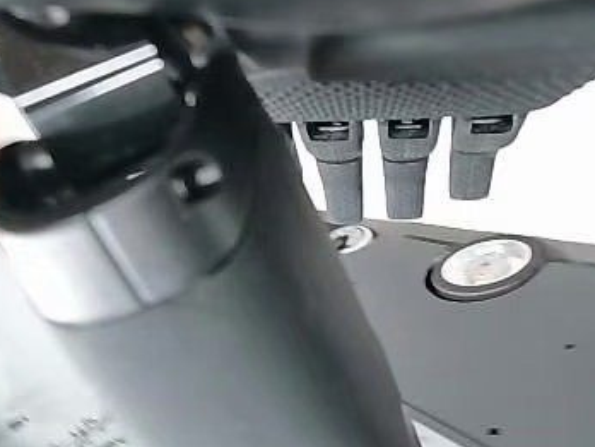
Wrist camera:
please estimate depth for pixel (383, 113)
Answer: Around 10.5 cm.
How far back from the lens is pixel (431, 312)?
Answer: Around 79.3 cm.
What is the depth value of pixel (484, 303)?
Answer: Around 74.9 cm.
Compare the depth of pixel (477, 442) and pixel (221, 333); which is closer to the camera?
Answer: Pixel (221, 333).
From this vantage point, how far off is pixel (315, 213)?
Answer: Around 7.2 cm.
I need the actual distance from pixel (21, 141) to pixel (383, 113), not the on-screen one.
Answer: Around 6.6 cm.
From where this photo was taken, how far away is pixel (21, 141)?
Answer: Around 5.9 cm.
